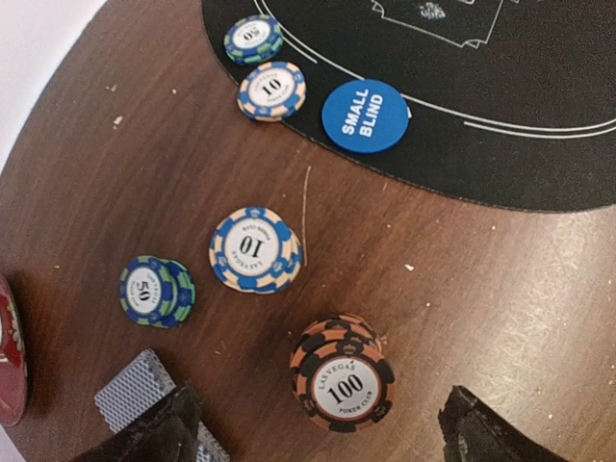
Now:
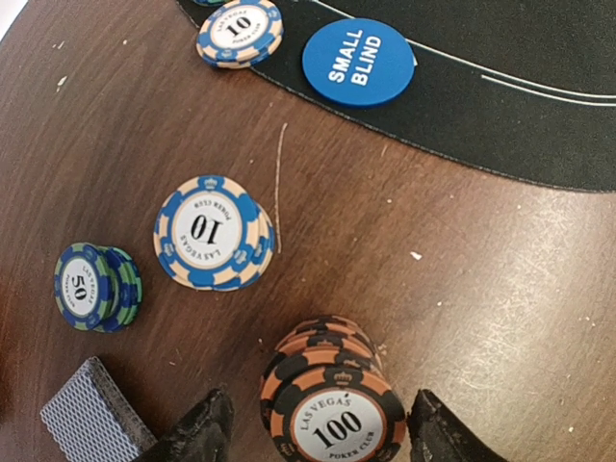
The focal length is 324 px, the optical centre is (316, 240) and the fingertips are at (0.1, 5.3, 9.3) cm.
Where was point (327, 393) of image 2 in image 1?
[338, 360]
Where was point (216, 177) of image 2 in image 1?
[258, 208]
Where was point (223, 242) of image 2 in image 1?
[264, 256]
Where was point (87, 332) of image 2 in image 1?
[146, 327]
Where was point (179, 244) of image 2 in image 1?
[230, 257]
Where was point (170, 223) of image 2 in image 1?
[224, 242]
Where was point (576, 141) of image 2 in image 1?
[545, 170]
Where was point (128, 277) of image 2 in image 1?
[185, 283]
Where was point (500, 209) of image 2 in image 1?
[477, 230]
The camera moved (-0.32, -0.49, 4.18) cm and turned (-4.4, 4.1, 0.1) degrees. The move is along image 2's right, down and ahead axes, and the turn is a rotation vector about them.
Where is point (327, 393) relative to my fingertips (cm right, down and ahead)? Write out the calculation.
In image 1: (338, 360)
Lens distortion: noticeable, but triangulation still works here
Without the rotation = (338, 360) rotated by (4.4, -4.1, -0.1) degrees = (315, 332)
Disparity in y = 332 − 393 = -61 px
Pixels from centre = 332 − 240 = 92 px
Depth = (focal length × move down − pixels from centre × move ahead) / disparity = (324 × (-0.49) − 92 × 4.18) / (-61) = (-158.76 − 384.56) / (-61) = -543.32 / (-61) = 8.9 cm
Right of the camera ≈ 0.3 cm
Down from the camera ≈ 4.5 cm
Offset = (right, down, depth) − fingertips = (0.3, 4.5, 8.9) − (0.1, 5.3, 9.3) = (0.2, -0.8, -0.4) cm
If I closed now, would that point be between the fingertips? yes
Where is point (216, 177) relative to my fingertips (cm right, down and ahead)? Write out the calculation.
In image 1: (258, 208)
Lens distortion: too large to triangulate
Depth ≈ 11.2 cm
Right of the camera ≈ -3.6 cm
Down from the camera ≈ -2.3 cm
Offset = (right, down, depth) − fingertips = (-3.6, -2.3, 11.2) − (0.1, 5.3, 9.3) = (-3.7, -7.6, 1.9) cm
If I closed now, would that point be between the fingertips? no
